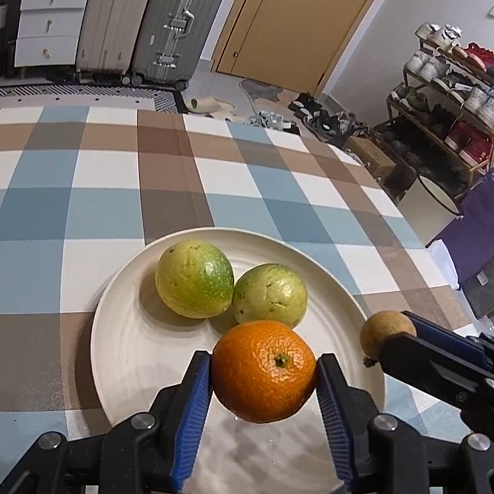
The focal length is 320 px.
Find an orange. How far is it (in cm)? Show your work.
Pixel: (263, 366)
Edges: (221, 337), (302, 405)
Size in the image = sqrt((302 - 221)^2 + (405 - 337)^2) = 106 px
True size ≈ 4.0 cm
Depth = focal length * true size / size in the image = 320 * 4.0 / 106 = 12.1 cm
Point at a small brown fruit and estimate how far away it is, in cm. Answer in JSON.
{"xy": [384, 324], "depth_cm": 13.4}
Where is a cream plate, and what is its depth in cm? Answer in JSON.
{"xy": [248, 467], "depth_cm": 16.8}
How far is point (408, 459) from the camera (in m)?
0.065
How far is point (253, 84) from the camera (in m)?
2.126
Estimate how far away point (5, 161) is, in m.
0.235
